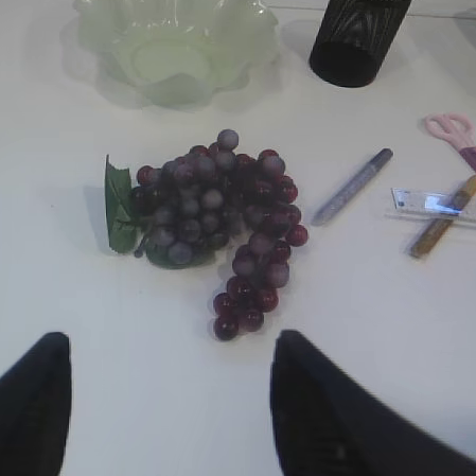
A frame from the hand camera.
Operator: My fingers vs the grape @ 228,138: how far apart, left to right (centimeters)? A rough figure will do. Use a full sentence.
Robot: The lateral shift required before the jaws line up with the grape @ 228,138 is 5 cm to the right.
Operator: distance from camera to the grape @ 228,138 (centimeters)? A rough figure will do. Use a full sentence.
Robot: The grape @ 228,138 lies at roughly 43 cm from the camera.
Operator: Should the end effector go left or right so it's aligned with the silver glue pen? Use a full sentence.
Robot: To bring the tool in line with the silver glue pen, nudge it right.
